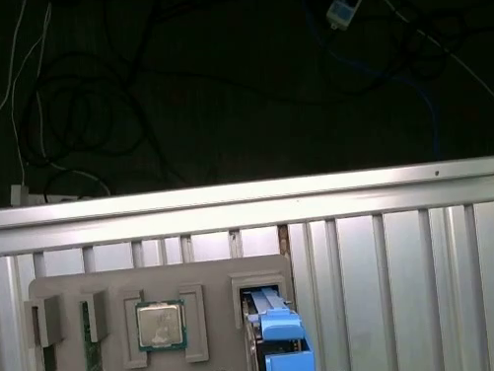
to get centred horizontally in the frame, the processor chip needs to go right.
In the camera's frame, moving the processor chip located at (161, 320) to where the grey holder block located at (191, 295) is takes 0.9 inches to the right, 0.7 inches up and 0.2 inches forward.
